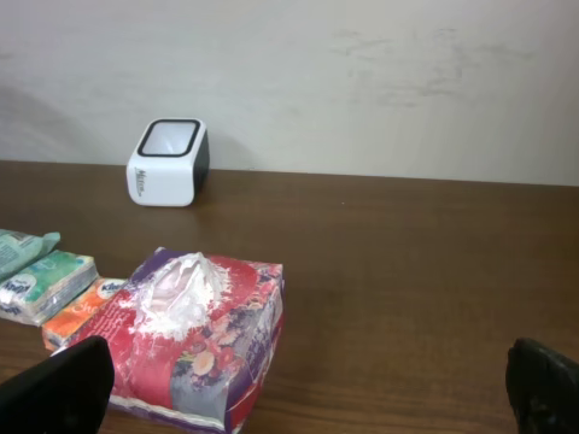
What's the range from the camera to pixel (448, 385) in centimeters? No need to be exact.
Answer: 28
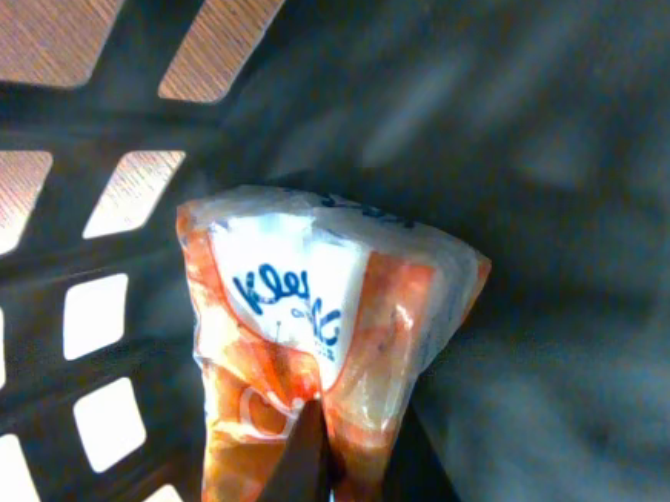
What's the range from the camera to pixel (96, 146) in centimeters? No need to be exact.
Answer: 7
